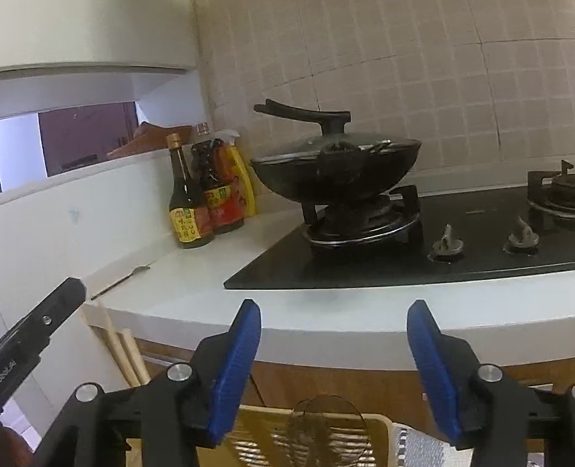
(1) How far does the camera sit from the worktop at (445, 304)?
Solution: I'd estimate 0.289 m.
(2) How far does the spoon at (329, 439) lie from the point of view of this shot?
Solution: That's 0.157 m.
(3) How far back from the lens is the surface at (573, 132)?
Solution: Its depth is about 0.553 m.
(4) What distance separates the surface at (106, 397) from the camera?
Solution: Roughly 0.070 m from the viewpoint.
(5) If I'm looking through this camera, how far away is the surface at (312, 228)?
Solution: Roughly 0.627 m from the viewpoint.
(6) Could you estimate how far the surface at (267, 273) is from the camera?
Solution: About 0.478 m.
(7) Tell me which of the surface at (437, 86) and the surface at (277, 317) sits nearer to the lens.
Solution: The nearer one is the surface at (277, 317).
